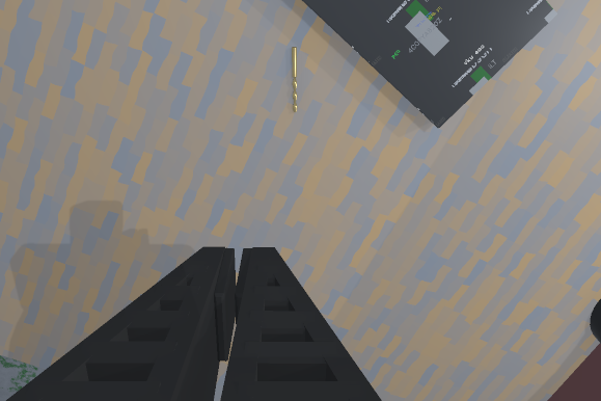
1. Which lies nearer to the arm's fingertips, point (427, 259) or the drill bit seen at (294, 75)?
the drill bit seen at (294, 75)
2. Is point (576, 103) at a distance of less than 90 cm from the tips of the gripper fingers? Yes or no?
yes
